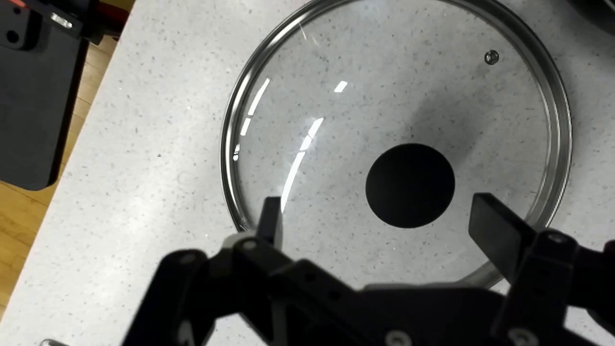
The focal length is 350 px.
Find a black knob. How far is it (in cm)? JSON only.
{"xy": [410, 185], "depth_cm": 22.8}
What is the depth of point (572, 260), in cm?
9.9
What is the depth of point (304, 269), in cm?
9.3
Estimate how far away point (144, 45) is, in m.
0.273
